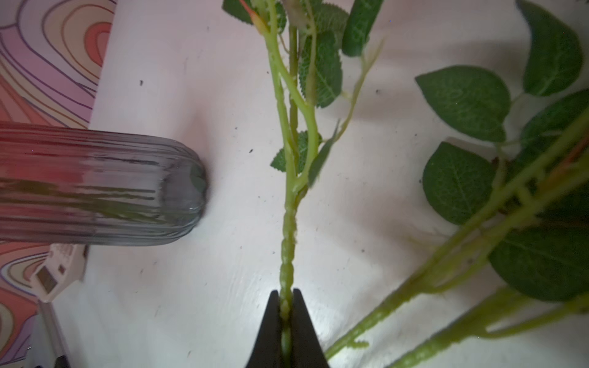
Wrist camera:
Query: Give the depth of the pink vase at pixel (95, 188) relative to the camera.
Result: About 146 millimetres from the camera.
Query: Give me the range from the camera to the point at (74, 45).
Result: It's roughly 431 millimetres from the lens.
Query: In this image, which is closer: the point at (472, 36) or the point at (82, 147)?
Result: The point at (472, 36) is the nearer one.
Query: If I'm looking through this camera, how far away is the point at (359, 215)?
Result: Roughly 138 millimetres from the viewpoint.
